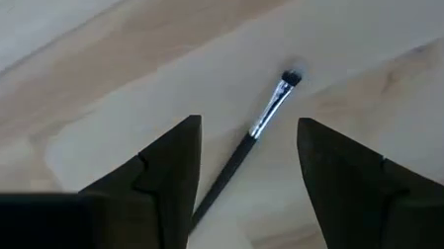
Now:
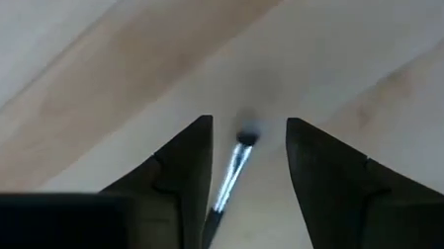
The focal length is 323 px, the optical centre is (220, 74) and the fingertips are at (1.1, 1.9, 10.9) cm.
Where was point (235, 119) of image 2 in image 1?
[280, 63]
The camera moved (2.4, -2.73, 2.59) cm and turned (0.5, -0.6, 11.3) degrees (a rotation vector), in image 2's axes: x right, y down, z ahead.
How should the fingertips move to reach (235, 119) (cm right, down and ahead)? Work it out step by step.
In image 1: (280, 63)
Lens distortion: small
With the camera's turn undone = (280, 63) rotated by (-0.5, 0.6, -11.3) degrees = (280, 54)
Disparity in y = 54 - 119 = -65 px
Pixels from centre = 54 - 74 = -20 px
Depth = (focal length * move down - pixels from centre * move ahead) / disparity = (323 * (-2.73) - (-20) * 2.59) / (-65) = (-881.79 - (-51.8)) / (-65) = -829.99 / (-65) = 12.8 cm
Right of the camera = (x - centre x) * depth / focal length = (235 - 220) * 12.8 / 323 = 0.6 cm
Down from the camera = (y - centre y) * depth / focal length = (119 - 74) * 12.8 / 323 = 1.8 cm
Offset = (right, down, depth) - fingertips = (0.6, 1.8, 12.8) - (1.1, 1.9, 10.9) = (-0.5, -0.1, 1.9) cm
Between the fingers? no
